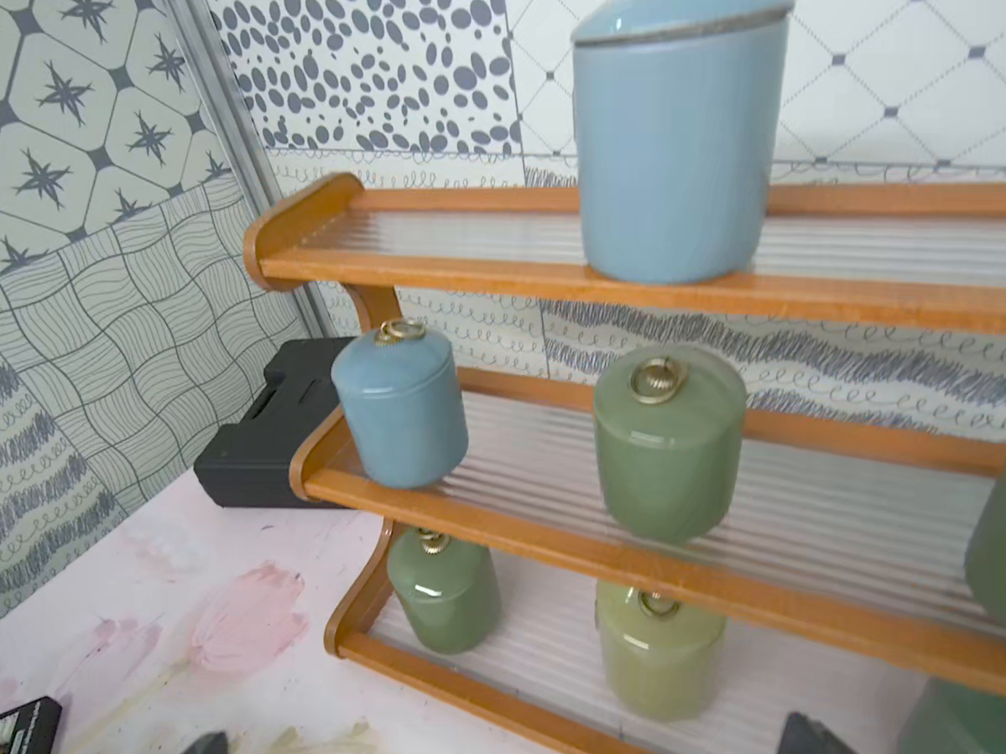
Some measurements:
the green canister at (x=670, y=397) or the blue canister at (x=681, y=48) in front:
The blue canister
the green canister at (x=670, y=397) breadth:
0.07 m
